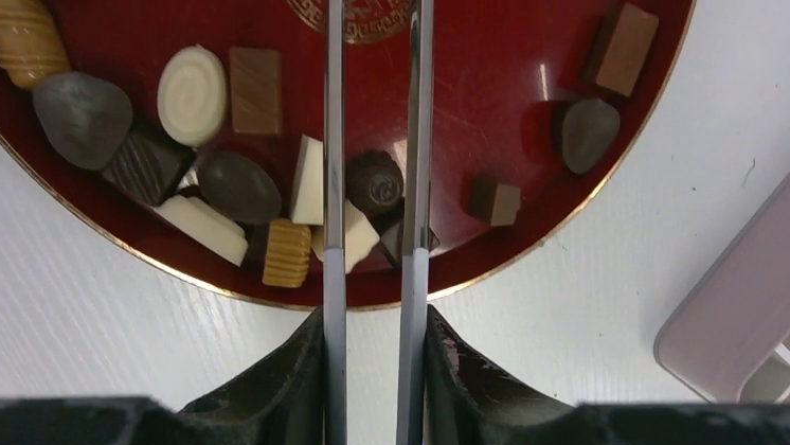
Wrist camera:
In an upside-down mirrored copy of this picture, flipped only top to bottom, which half holds the part of the red plate at <514, 45>: left or right?
right

A person stands in front of the camera, facing it. Which of their hands, left or right, is farther from the red plate at <514, 45>?
right

